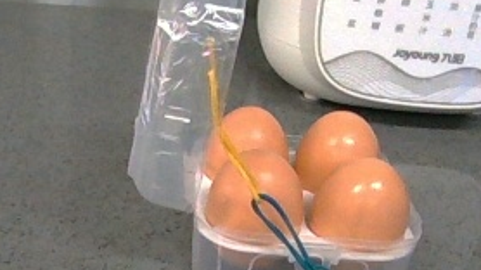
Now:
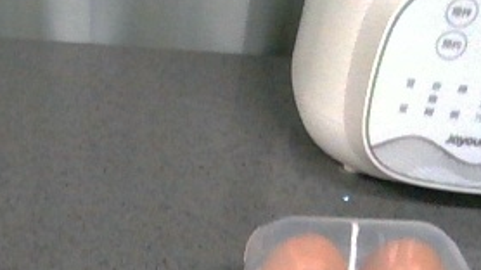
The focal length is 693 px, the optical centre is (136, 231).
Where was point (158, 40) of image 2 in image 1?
[137, 1]
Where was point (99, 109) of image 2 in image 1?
[75, 53]
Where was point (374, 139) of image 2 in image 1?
[326, 55]
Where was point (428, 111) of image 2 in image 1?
[374, 25]
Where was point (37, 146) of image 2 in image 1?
[13, 78]
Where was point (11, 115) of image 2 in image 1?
out of view
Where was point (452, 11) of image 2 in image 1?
out of view
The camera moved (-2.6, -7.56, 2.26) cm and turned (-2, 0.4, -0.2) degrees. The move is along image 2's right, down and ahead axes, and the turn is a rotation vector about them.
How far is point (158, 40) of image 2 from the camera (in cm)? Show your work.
Match in image 1: (137, 1)
Lens distortion: small
Corrected for the turn = (137, 1) rotated by (2, -0.4, 0.2) degrees = (133, -26)
Parallax in y = -26 − 40 = -66 px
Pixels from centre = -26 − 231 = -257 px
Depth = (focal length × move down − pixels from centre × move ahead) / parallax = (693 × (-7.56) − (-257) × 2.26) / (-66) = (-5239.08 − (-580.82)) / (-66) = -4658.26 / (-66) = 70.6 cm
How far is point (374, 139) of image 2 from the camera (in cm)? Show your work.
Match in image 1: (326, 55)
Lens distortion: small
Corrected for the turn = (326, 55) rotated by (2, -0.4, 0.2) degrees = (323, 30)
Parallax in y = 30 − 139 = -109 px
Pixels from centre = 30 − 231 = -201 px
Depth = (focal length × move down − pixels from centre × move ahead) / parallax = (693 × (-7.56) − (-201) × 2.26) / (-109) = (-5239.08 − (-454.26)) / (-109) = -4784.82 / (-109) = 43.9 cm
